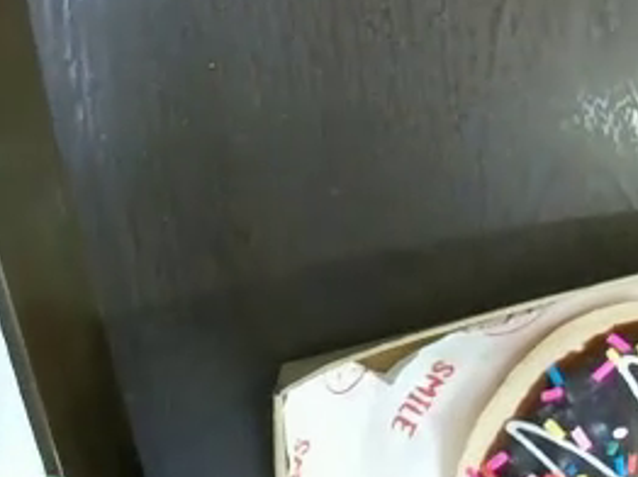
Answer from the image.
Operator: Which is the closer of the two, pixel (113, 169) or pixel (405, 320)?
Robot: I'd say pixel (113, 169).
Operator: Pixel (256, 174) — depth?
Robot: The depth is 19.5 cm.
Operator: From this vantage point, how far off is pixel (227, 354)?
Robot: Maybe 19.8 cm.
Operator: Distance, pixel (227, 354) to pixel (113, 169)?
Robot: Around 4.9 cm, point to point.
Operator: Tell me the distance between pixel (405, 320) and the brown serving tray seen at (410, 37).
Robot: roughly 6.7 cm
Operator: I want to know how far the brown serving tray seen at (410, 37) is from the camera.
Robot: 20.0 cm, roughly.
